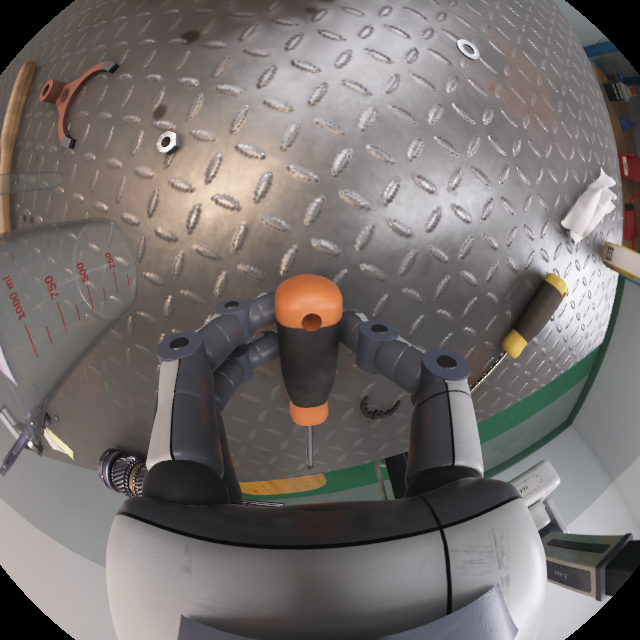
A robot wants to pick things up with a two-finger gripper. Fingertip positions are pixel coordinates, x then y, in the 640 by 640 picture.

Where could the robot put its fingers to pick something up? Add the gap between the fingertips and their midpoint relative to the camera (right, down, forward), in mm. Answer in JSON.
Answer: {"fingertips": [[159, 166], [183, 120]], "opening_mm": 39, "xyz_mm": [-110, -130, 121]}

